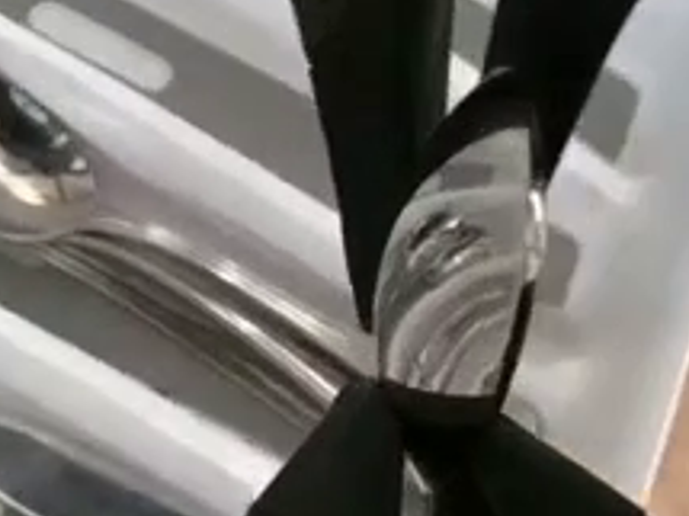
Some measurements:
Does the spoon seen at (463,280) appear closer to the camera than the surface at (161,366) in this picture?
Yes.
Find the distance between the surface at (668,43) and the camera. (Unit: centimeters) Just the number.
30.8
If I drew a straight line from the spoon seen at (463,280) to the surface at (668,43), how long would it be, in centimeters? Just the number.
23.1
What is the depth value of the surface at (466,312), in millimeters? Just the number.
102
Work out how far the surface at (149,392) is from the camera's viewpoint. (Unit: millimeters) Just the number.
221
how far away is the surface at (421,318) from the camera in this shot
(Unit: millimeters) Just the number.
103
